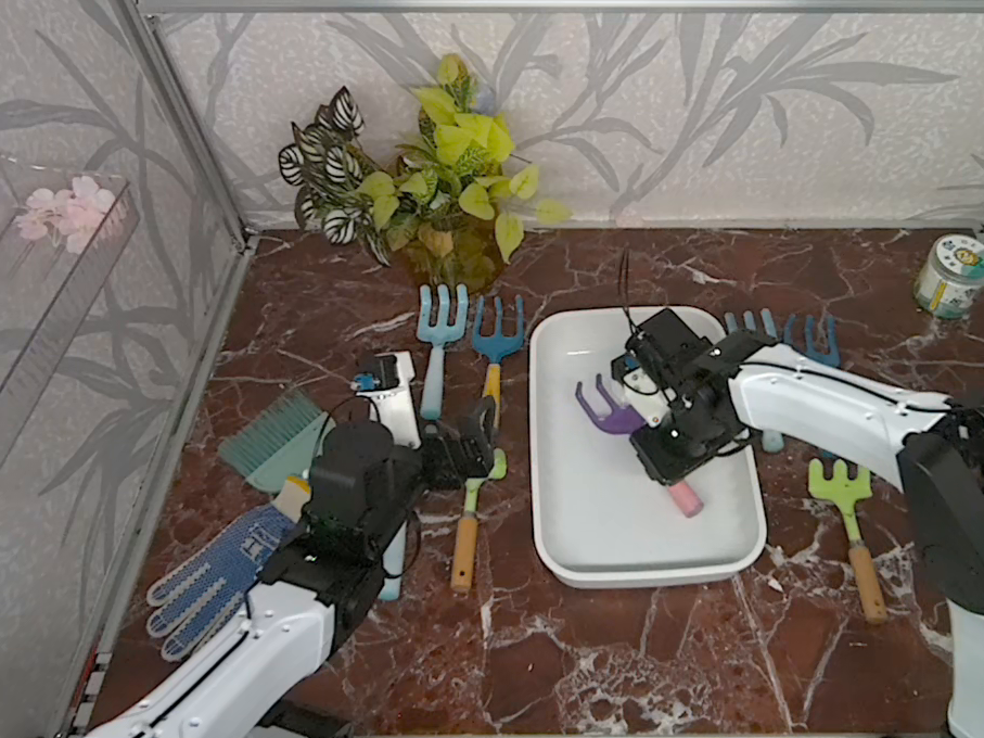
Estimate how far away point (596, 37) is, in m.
1.032
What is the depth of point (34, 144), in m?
0.831
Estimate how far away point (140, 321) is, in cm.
102.5
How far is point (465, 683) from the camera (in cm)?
81.7
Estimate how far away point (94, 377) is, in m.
0.929
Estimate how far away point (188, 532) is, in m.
0.922
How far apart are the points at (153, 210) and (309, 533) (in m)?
0.608
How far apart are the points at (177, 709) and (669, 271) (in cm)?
84.3
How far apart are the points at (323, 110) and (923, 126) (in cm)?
82.4
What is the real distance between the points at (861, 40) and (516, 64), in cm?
45.1
